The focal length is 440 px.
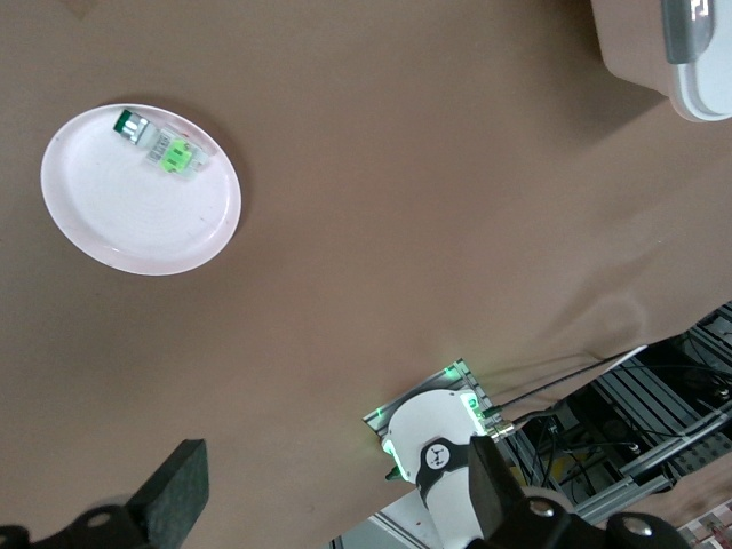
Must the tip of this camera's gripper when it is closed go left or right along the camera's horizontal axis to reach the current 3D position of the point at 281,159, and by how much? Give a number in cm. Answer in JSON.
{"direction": "left", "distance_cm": 8.6}

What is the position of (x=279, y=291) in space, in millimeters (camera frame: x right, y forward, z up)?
(-117, 575, -15)

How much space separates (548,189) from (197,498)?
0.581m

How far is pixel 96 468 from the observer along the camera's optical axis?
2.133 feet

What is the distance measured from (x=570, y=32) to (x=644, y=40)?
10.4 centimetres

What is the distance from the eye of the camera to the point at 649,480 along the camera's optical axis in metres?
1.228

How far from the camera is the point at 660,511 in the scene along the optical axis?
1.196 meters

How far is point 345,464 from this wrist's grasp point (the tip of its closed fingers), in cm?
69.0

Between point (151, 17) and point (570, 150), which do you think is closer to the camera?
point (151, 17)

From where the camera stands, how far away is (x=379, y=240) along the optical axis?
57.4 cm

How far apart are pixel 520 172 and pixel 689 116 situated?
18.8cm

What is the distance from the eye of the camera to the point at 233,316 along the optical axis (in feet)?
1.892

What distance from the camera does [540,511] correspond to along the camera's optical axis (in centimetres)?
10.2

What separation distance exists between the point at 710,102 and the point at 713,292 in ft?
1.819

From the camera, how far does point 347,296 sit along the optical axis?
60.7 cm

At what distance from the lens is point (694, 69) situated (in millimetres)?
386

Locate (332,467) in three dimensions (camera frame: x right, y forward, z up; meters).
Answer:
(-0.067, 0.790, -0.336)

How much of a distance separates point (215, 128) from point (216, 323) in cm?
24.7

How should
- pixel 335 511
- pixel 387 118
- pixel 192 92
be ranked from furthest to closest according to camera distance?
pixel 335 511
pixel 387 118
pixel 192 92

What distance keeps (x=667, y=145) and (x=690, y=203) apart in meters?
0.126

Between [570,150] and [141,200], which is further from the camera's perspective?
[570,150]

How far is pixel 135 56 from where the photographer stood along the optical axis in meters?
0.406

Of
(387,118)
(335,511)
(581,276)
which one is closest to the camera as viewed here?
(387,118)

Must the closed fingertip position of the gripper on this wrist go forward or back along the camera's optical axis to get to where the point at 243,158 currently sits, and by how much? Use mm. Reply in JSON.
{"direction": "forward", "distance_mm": 313}

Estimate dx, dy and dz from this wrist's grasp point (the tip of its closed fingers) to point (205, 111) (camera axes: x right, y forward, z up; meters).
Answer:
(-0.155, 0.280, 0.232)

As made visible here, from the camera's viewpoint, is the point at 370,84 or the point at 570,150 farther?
the point at 570,150

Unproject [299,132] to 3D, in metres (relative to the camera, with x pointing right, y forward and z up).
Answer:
(-0.076, 0.478, 0.159)
